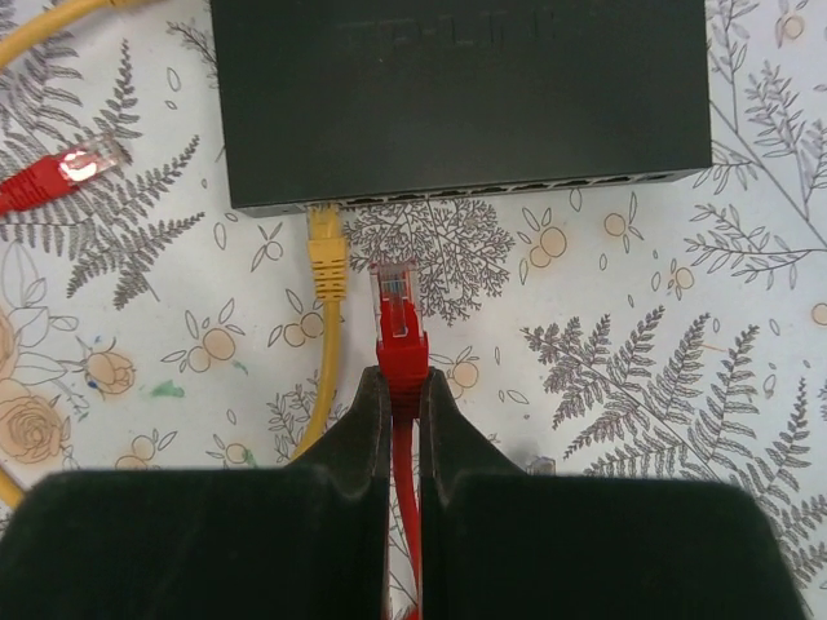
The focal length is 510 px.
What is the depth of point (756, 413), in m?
0.196
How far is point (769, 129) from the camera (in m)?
0.188
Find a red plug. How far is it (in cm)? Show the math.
Location: (49, 180)
Endpoints: (50, 155), (66, 194)
Size in pixels = sqrt((66 - 50)^2 + (194 - 155)^2) = 42 px
Real size: about 1.4 cm
Depth = focal length * real size / size in pixels = 510 * 1.4 / 42 = 17.0 cm
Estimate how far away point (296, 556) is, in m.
0.035
